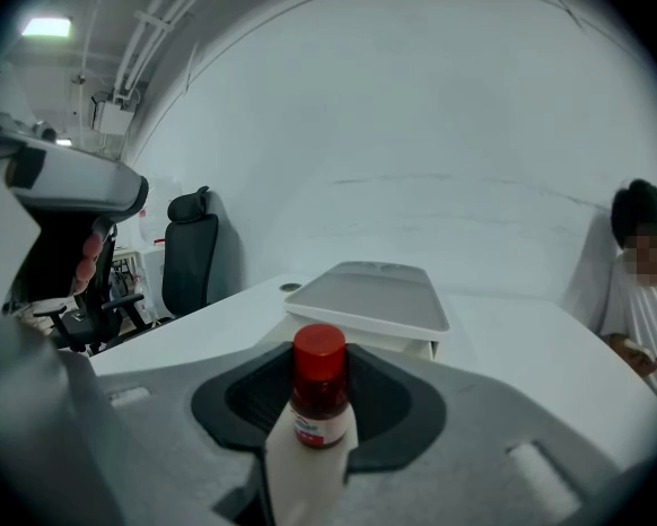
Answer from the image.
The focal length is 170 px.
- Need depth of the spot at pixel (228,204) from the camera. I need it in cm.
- Around 69.1 centimetres.
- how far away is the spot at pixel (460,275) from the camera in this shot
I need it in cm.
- Around 41.4 centimetres.
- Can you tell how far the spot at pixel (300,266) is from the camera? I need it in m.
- Around 0.608 metres.
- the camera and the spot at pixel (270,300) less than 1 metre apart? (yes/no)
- Yes.
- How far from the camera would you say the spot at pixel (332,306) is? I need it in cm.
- Around 20.9 centimetres.
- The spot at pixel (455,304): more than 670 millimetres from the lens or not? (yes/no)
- No.
